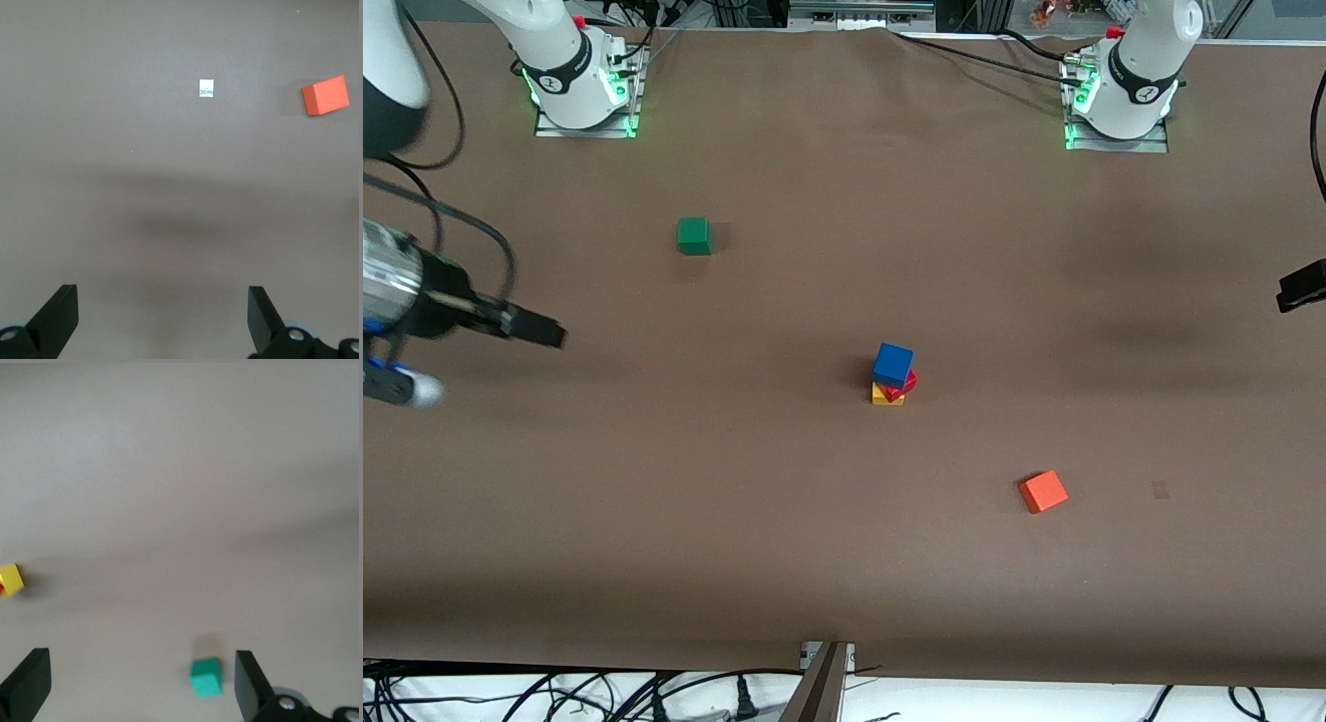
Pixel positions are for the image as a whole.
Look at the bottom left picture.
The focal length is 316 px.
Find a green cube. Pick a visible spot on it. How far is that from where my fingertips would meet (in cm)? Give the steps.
Where the fingertips would meet: pixel (146, 658), depth ≈ 16.4 cm
Green cube: pixel (207, 676), depth ≈ 55.6 cm
Forward = object depth − fingertip depth = 55.6 − 16.4 = 39.2 cm
Right of the fingertips ≈ 8.3 cm
Down from the fingertips ≈ 17.7 cm
Total distance = √(forward² + right² + down²) = √(39.2² + 8.3² + 17.7²) = 43.8 cm
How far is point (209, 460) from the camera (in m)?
0.492
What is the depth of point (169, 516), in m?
0.531
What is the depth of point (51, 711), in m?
0.723
